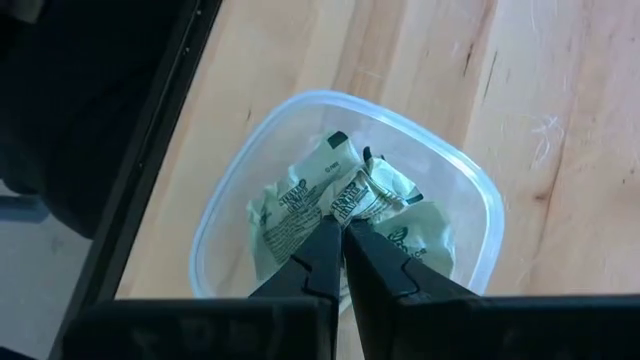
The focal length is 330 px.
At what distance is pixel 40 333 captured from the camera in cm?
82.4

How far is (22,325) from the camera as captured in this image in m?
0.829

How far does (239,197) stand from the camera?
160 mm

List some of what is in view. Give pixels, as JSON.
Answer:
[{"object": "clear bin", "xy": [478, 190]}]

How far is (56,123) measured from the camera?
353 millimetres

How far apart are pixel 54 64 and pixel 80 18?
2.26 inches

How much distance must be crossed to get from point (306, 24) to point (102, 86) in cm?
28.9

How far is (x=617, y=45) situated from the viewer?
160mm

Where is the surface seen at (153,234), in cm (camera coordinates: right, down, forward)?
(-8.1, 2.8, 16.1)

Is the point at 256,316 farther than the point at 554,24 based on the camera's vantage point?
No

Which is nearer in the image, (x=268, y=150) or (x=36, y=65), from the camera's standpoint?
(x=268, y=150)

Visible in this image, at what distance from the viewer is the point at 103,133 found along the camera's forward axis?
0.349m

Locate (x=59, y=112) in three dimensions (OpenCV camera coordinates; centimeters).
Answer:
(-28.2, -7.1, 35.2)

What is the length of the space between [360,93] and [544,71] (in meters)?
0.092

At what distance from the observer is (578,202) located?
151mm

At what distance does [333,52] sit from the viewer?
0.168 m

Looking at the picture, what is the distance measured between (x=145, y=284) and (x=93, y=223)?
0.277m

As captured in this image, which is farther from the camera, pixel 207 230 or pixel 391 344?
pixel 207 230
